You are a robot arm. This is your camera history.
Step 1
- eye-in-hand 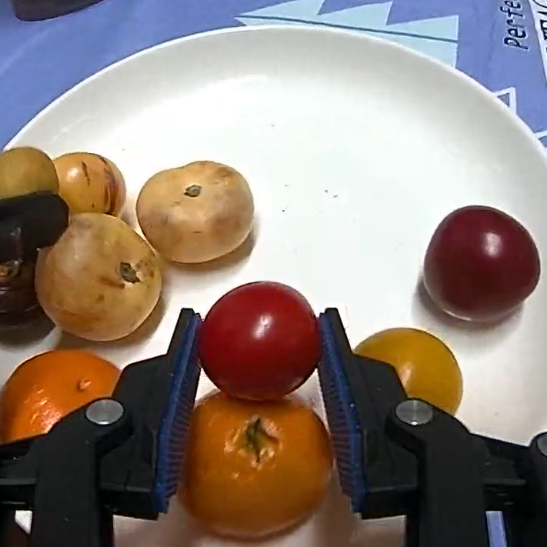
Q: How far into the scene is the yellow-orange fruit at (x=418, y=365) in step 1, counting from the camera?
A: 11.8 cm
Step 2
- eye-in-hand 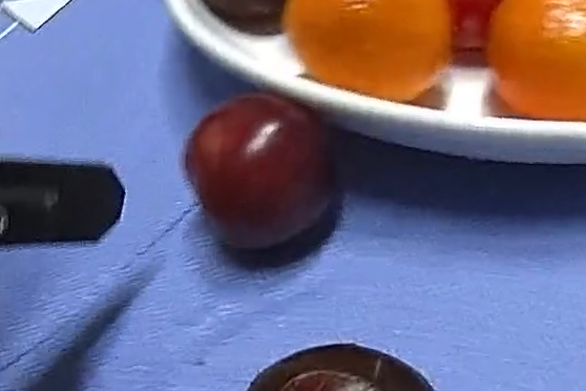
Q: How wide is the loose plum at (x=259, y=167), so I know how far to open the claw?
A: 3.6 cm
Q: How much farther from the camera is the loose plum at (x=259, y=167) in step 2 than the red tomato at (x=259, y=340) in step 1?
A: 4.6 cm
